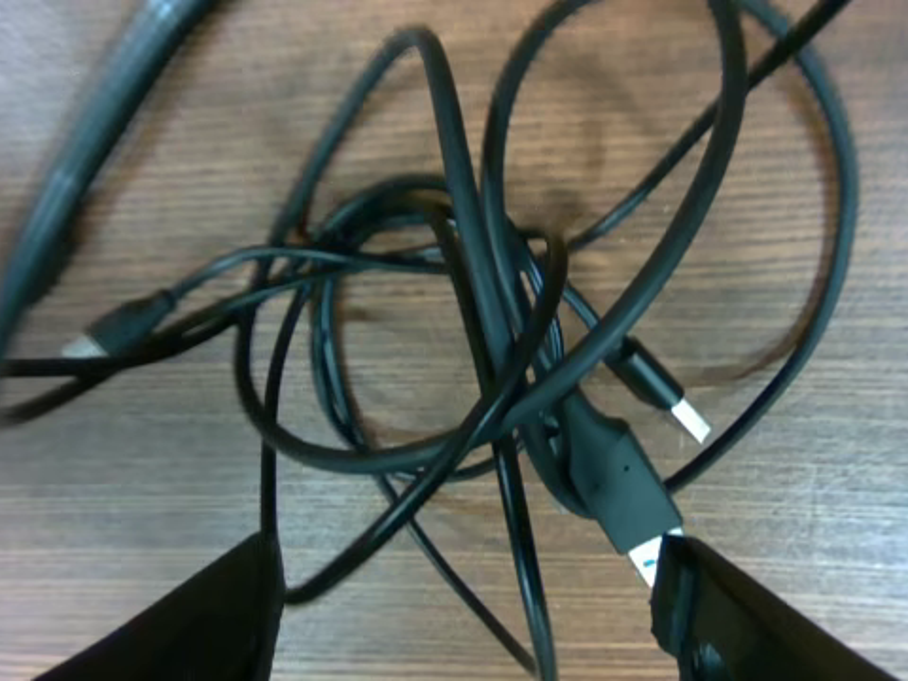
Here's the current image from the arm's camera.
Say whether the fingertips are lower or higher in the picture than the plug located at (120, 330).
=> Lower
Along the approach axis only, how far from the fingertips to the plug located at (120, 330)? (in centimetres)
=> 8.3
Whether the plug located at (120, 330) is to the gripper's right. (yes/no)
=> No
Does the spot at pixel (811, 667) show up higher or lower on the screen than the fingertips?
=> Lower
